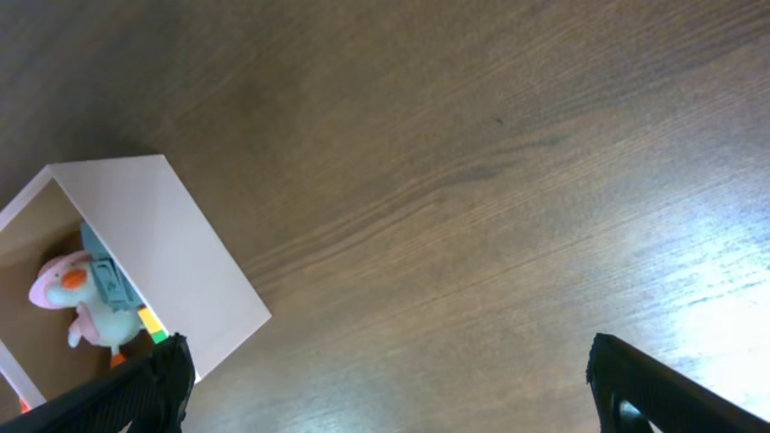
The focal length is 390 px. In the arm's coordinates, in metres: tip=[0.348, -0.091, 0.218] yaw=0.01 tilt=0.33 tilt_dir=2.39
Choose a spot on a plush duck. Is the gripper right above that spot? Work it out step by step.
Plush duck: pixel (65, 289)
Where the gripper would land: (450, 203)
Offset right in the picture ≈ -0.357 m
Offset up in the picture ≈ -0.092 m
Picture right, in the arm's axes = (cos(yaw), sin(yaw)) = (cos(0.01), sin(0.01)) = (1.000, 0.010)
Picture up, in the arm's axes = (-sin(yaw), cos(yaw)) = (-0.010, 1.000)
Move = offset right × picture right + offset up × picture up = -0.357 × (1.000, 0.010) + (-0.092) × (-0.010, 1.000) = (-0.356, -0.096) m
Goal = tip + move = (0.348, -0.091) + (-0.356, -0.096) = (-0.008, -0.187) m
Distance to move = √((-0.356)² + (-0.096)²) = 0.369 m
Lined up (within 0.02 m)? 0.369 ≥ 0.02, so no
